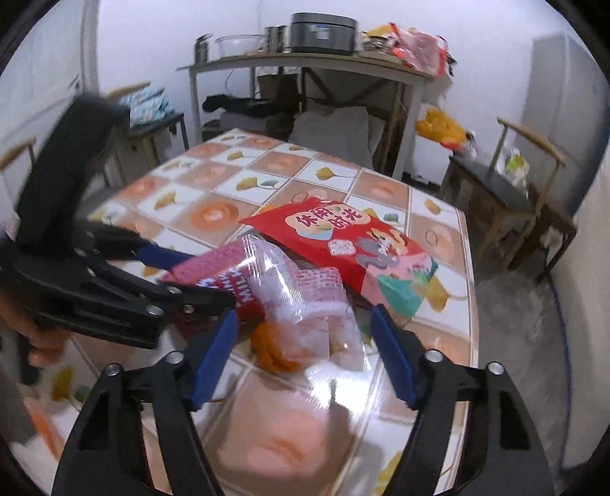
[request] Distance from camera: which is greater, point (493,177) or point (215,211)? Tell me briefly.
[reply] Probably point (493,177).
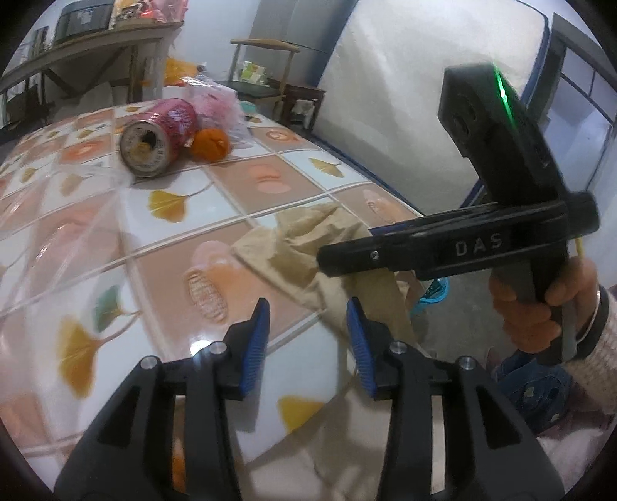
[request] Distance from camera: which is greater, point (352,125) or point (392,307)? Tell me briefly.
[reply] Probably point (352,125).
